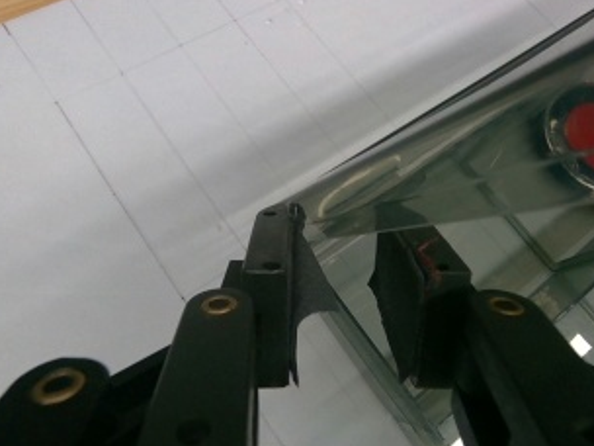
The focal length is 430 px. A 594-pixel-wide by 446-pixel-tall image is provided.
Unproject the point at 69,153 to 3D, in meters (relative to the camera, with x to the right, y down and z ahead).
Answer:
(-0.094, -0.029, 0.174)

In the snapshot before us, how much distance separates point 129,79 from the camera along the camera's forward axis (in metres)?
0.189

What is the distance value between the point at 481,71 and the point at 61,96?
20.1cm

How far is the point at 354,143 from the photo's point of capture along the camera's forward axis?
19.3 cm

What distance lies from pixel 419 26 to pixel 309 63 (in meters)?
0.066

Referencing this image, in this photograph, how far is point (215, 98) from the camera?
191mm

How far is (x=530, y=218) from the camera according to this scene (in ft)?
0.625

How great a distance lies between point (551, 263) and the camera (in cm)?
18.4

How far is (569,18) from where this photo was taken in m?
0.238

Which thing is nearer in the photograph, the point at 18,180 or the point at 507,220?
the point at 18,180

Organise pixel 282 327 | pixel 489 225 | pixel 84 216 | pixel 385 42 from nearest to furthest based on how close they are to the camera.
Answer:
1. pixel 282 327
2. pixel 84 216
3. pixel 489 225
4. pixel 385 42

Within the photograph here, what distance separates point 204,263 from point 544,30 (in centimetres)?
22.2

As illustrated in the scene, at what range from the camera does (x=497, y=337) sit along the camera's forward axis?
63 millimetres

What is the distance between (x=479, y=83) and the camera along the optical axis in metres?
0.216

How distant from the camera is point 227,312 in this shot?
70mm

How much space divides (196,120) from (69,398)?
0.486 ft

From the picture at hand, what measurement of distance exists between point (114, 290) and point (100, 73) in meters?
0.099

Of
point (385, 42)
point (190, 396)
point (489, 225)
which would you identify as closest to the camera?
point (190, 396)

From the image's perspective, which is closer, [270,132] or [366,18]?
[270,132]

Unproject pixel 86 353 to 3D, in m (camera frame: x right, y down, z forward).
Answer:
(-0.075, 0.046, 0.151)

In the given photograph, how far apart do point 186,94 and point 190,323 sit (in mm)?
147

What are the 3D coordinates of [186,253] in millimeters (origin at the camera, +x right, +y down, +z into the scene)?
(-44, 12, 167)

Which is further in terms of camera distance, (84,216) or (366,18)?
(366,18)
